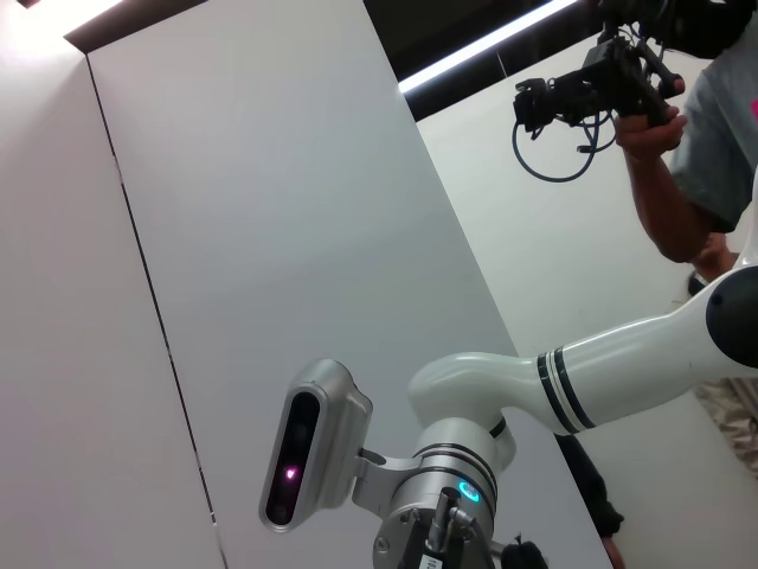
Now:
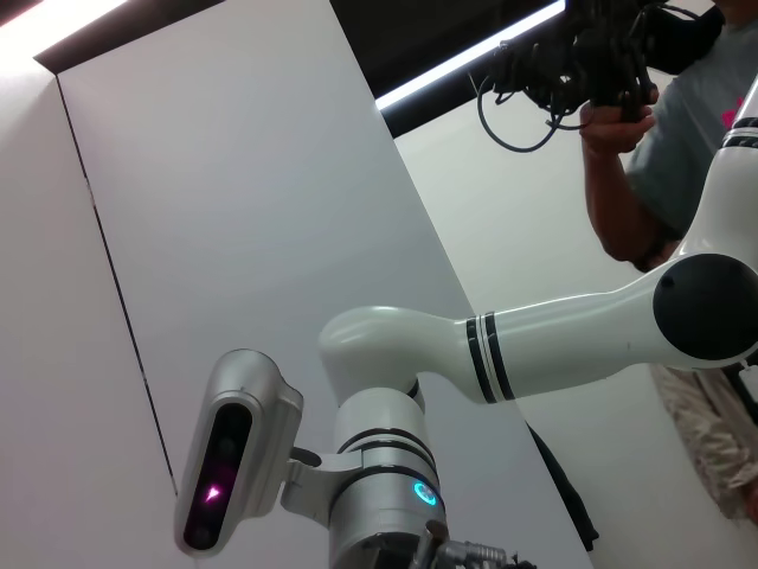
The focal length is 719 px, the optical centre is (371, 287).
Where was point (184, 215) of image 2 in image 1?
[209, 194]
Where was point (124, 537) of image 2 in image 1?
[150, 503]
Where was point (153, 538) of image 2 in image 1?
[177, 505]
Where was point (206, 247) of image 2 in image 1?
[230, 226]
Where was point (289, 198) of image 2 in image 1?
[312, 179]
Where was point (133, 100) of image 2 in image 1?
[160, 80]
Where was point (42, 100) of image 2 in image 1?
[72, 79]
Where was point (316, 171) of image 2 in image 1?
[339, 153]
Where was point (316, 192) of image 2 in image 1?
[339, 174]
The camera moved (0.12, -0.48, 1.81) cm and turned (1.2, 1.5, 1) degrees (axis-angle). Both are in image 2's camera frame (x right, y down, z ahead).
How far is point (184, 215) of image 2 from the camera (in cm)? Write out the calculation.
Same point in image 1: (209, 194)
Lens distortion: small
With the camera's turn undone = (209, 194) rotated by (-1.2, -1.5, -1) degrees = (188, 212)
Disparity in x = 188 - 184 = 4 px, too small to triangulate
Depth by eye ≈ 97.4 cm
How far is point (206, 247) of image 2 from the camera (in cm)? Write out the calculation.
Same point in image 1: (230, 226)
Lens distortion: small
With the camera's turn undone = (230, 226) rotated by (-1.2, -1.5, -1) degrees = (210, 243)
Disparity in x = 210 - 206 = 4 px, too small to triangulate
Depth by eye ≈ 95.3 cm
